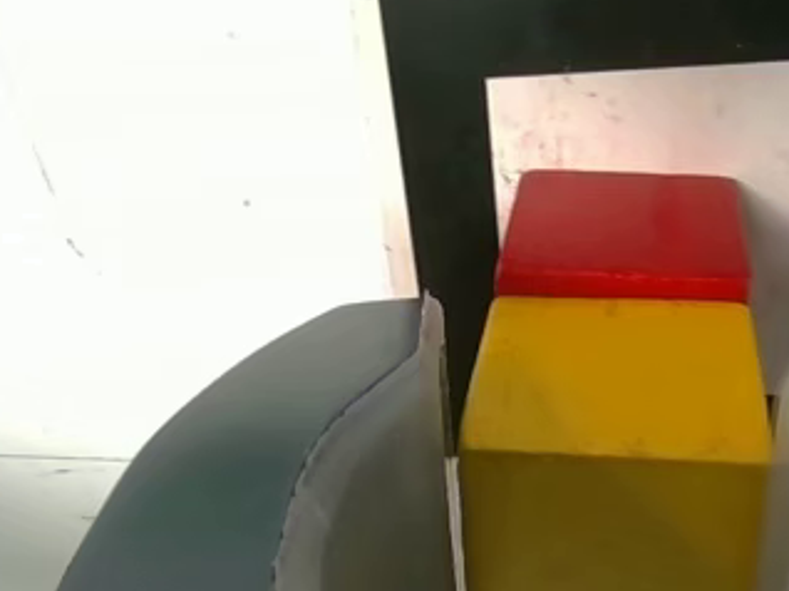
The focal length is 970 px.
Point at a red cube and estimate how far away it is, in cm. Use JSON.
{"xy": [591, 234], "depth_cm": 16.2}
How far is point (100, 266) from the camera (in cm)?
21.7
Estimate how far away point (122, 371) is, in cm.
23.4
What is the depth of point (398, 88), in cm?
18.2
